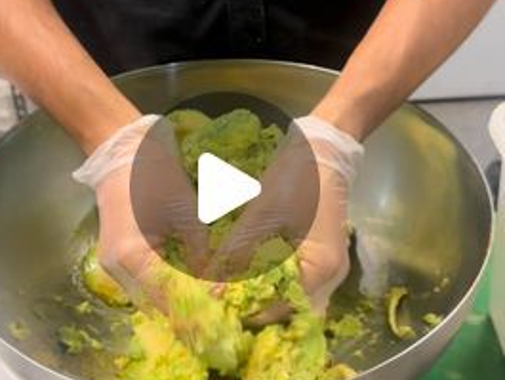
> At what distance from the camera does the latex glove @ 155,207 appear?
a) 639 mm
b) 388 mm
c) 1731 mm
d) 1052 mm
d
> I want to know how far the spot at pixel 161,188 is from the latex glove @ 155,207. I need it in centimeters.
1.8 cm
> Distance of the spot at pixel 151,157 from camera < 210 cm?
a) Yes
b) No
a
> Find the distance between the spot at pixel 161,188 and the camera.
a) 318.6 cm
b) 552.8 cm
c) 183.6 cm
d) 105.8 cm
d
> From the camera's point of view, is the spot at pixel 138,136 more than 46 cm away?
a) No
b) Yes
b
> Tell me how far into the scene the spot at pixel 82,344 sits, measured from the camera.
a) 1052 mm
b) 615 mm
a
